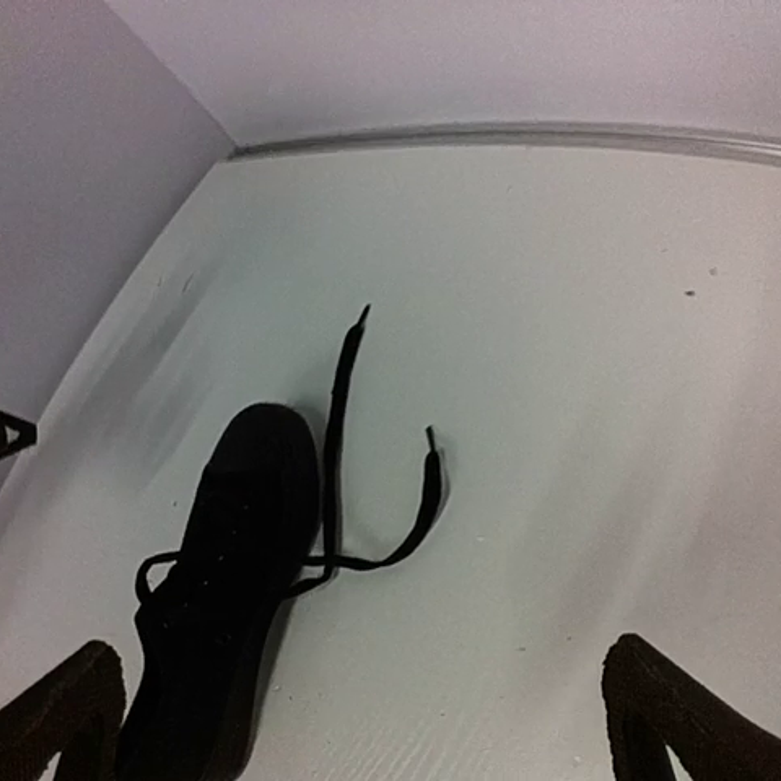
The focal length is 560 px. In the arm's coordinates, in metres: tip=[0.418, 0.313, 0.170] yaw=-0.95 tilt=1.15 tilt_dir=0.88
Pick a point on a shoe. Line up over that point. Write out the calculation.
Shoe: pixel (204, 622)
Where the gripper would land: (557, 698)
Error right in the image ≈ -0.196 m
Error up in the image ≈ 0.053 m
Image right, in the arm's axes = (cos(yaw), sin(yaw)) = (cos(-0.95), sin(-0.95)) = (0.582, -0.813)
Image up, in the arm's axes = (-sin(yaw), cos(yaw)) = (0.813, 0.582)
Move = error right · image right + error up · image up = -0.196 · (0.582, -0.813) + 0.053 · (0.813, 0.582) = (-0.071, 0.190) m
Goal = tip + move = (0.418, 0.313) + (-0.071, 0.190) = (0.347, 0.503) m
Length of the move = √((-0.071)² + 0.190²) = 0.203 m
Already lined up (within 0.02 m)? 0.203 ≥ 0.02, so no
